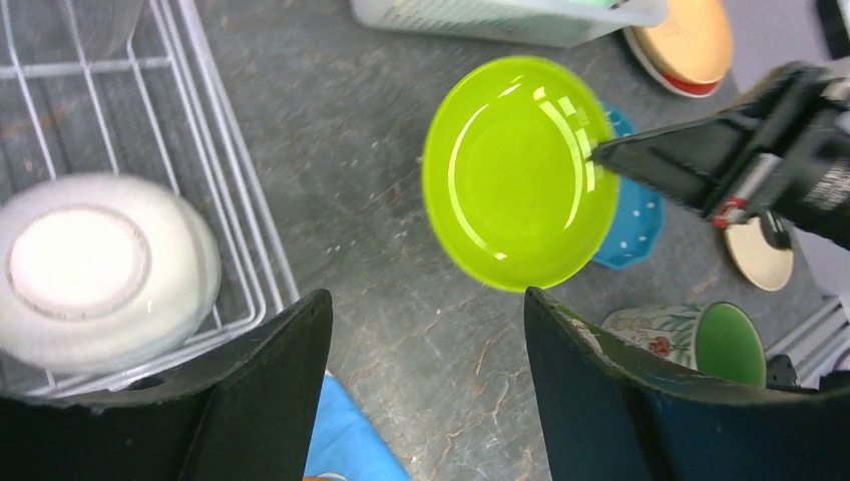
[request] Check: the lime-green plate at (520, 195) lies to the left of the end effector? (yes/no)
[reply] no
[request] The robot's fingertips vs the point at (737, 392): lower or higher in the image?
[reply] Higher.
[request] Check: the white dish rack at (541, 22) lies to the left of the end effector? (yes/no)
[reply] no
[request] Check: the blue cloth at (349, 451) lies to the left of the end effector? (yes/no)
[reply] yes
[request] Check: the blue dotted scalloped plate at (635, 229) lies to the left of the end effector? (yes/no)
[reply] no
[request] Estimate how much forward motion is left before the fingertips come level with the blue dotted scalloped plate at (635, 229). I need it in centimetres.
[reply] Approx. 24.4 cm.
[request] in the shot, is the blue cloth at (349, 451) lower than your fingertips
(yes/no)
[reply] Yes.
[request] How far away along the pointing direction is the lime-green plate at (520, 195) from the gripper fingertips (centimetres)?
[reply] Roughly 12.9 cm.
